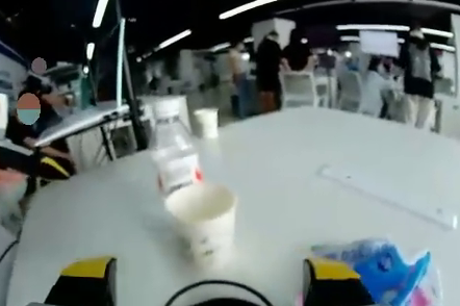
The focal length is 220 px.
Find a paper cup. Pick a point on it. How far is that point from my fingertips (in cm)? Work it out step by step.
Where the fingertips would meet: pixel (226, 254), depth ~ 12.8 cm
Paper cup: pixel (202, 207), depth ~ 24.6 cm
Forward = object depth - fingertip depth = 24.6 - 12.8 = 11.8 cm
Right of the fingertips ~ -1.7 cm
Down from the fingertips ~ -0.7 cm
Straight-line distance = sqrt(forward**2 + right**2 + down**2) = sqrt(11.8**2 + (-1.7)**2 + (-0.7)**2) = 11.9 cm
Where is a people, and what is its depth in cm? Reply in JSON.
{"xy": [270, 53], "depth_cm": 298.9}
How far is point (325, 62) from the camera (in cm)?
277.7
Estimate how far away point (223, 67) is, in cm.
443.7
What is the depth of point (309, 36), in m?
2.947
